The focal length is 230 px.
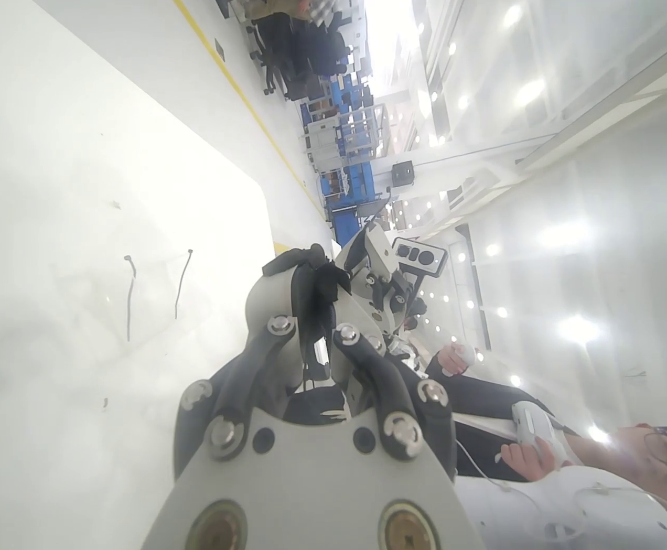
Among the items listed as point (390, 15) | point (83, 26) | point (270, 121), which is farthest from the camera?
point (390, 15)

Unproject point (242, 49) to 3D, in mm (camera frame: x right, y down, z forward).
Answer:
(-977, -2394, 2404)

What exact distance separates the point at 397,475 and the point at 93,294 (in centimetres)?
30.1

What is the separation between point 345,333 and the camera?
94mm

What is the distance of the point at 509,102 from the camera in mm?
4399

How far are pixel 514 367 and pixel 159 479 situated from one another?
264.42 inches

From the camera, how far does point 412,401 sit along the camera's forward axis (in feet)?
0.240

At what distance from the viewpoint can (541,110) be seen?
4.014 m

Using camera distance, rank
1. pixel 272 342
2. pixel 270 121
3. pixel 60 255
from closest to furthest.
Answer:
pixel 272 342 < pixel 60 255 < pixel 270 121

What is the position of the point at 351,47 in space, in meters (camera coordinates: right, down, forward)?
(0.255, -3.474, 3.577)

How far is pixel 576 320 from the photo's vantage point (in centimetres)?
418.1

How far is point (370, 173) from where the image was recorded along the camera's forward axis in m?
5.103

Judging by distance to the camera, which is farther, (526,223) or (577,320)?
(526,223)

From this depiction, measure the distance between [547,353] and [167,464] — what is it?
6206mm

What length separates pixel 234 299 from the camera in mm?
465

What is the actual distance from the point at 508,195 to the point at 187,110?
5683mm

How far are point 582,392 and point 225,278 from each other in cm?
611.9

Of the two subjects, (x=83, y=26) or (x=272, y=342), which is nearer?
(x=272, y=342)

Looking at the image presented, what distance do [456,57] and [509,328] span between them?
229.08 inches

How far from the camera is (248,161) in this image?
2.232 metres

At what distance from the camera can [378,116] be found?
511.5 centimetres

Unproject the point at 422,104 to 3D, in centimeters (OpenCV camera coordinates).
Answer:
(199.0, -389.6, 543.9)
